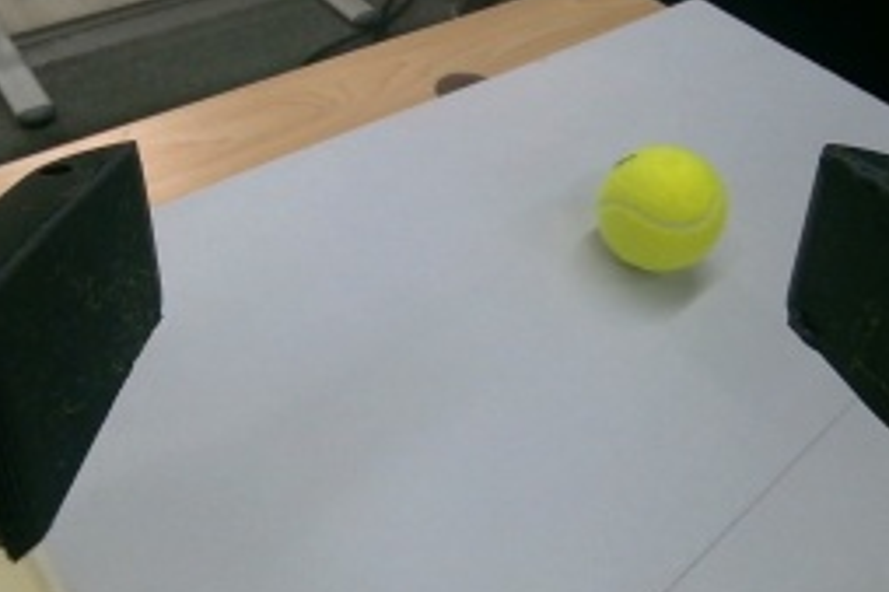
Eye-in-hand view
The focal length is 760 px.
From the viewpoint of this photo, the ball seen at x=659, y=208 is 371 millimetres away.
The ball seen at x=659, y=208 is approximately 62 millimetres in width.
